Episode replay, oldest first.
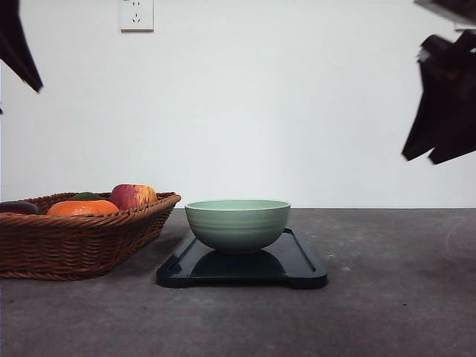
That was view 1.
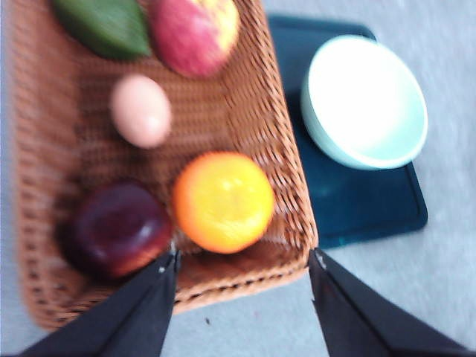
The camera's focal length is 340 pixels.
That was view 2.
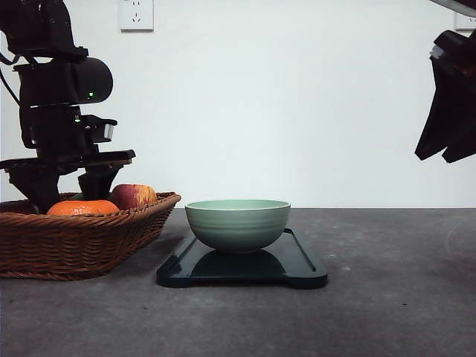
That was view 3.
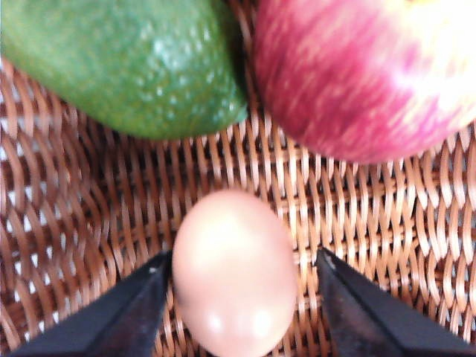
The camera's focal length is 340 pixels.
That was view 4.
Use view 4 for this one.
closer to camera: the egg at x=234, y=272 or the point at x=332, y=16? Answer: point at x=332, y=16
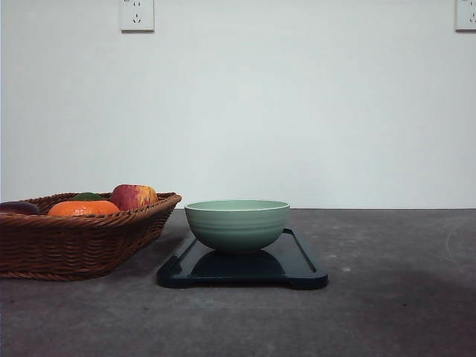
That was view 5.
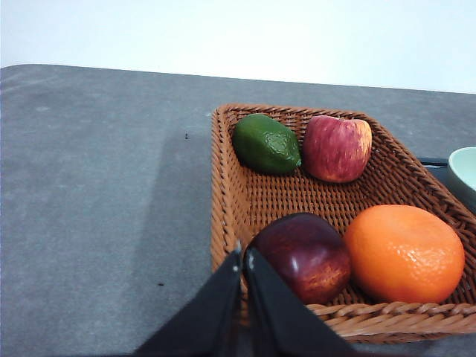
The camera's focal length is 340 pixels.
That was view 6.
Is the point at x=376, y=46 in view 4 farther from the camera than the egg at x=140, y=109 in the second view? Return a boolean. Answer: false
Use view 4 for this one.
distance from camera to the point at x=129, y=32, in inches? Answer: 3
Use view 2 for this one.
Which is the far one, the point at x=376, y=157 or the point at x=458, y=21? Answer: point at x=458, y=21
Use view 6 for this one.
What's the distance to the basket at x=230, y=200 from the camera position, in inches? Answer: 10
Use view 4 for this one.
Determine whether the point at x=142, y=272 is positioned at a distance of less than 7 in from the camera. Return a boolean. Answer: true
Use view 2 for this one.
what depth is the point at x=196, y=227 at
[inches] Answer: 9
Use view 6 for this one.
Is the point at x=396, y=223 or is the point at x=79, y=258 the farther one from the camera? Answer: point at x=79, y=258
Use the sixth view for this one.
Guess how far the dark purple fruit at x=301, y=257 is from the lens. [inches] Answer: 8
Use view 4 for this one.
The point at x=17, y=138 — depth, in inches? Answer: 4
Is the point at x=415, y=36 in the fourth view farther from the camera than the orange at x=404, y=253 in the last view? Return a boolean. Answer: false
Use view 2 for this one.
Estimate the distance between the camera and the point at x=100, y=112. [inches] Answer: 11
